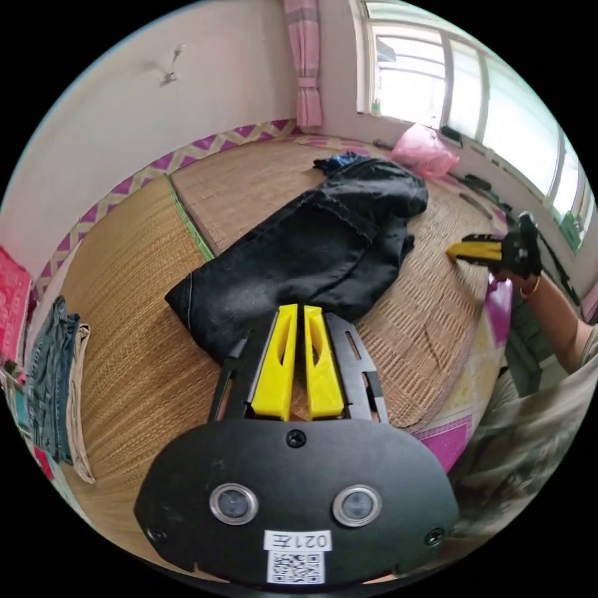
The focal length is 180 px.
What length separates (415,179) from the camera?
0.559m

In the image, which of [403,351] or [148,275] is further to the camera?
[148,275]

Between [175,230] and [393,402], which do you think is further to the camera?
[175,230]

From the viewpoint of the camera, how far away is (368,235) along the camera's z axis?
41.4cm

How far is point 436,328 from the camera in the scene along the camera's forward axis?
31.5 cm

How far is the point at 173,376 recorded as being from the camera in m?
0.259

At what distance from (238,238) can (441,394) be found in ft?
2.015

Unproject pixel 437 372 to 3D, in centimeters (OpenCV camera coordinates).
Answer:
(26.6, 13.7, 26.8)

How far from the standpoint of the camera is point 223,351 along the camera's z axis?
0.277 m

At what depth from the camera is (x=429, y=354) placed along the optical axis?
0.948 ft

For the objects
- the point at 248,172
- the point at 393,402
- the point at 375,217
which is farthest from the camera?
the point at 248,172

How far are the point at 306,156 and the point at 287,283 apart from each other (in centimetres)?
119.7

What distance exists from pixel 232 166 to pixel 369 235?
1194 millimetres

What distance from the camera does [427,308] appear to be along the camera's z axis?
0.341m

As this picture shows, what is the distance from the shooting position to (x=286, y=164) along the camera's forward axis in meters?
0.872

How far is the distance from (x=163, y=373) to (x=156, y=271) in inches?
12.34

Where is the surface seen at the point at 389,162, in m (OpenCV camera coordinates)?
(0.393, -0.635, 0.580)

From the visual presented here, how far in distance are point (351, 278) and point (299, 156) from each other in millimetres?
1198

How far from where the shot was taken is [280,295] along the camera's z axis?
0.339m

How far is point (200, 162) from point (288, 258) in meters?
1.954

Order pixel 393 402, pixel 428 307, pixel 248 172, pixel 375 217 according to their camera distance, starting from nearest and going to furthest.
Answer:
1. pixel 393 402
2. pixel 428 307
3. pixel 375 217
4. pixel 248 172

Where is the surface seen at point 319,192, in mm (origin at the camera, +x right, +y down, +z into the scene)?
(53, -328, 459)
